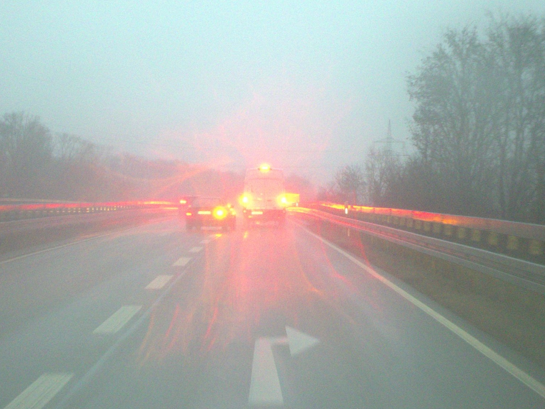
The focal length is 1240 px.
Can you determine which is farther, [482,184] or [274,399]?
[482,184]

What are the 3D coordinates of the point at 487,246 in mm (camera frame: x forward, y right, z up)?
(18972, 3291, -640)

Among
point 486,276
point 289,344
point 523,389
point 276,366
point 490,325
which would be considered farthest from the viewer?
point 486,276

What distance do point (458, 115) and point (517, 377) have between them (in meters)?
33.4

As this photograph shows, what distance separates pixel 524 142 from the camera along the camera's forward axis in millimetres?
35643

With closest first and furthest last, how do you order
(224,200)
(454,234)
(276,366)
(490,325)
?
(276,366), (490,325), (454,234), (224,200)

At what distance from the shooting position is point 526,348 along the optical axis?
1185 centimetres

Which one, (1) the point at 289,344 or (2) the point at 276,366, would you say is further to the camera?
(1) the point at 289,344

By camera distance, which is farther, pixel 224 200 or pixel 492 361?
pixel 224 200

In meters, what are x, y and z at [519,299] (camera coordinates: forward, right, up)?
(16.14, 3.23, -1.23)

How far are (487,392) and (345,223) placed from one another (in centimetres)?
3254

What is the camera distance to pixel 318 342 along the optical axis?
12.1 metres

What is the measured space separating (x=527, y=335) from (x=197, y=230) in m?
36.6

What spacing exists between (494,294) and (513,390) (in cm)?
947

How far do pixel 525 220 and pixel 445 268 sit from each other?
10323mm

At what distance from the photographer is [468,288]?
19543mm

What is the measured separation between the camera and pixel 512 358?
432 inches

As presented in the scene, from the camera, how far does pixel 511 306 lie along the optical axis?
15841 millimetres

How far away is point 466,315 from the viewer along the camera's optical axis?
1516 centimetres

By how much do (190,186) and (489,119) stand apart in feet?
40.3

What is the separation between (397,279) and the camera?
21.0m

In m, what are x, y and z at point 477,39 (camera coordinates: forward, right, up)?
(44.75, 7.42, 5.93)

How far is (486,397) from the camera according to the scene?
364 inches
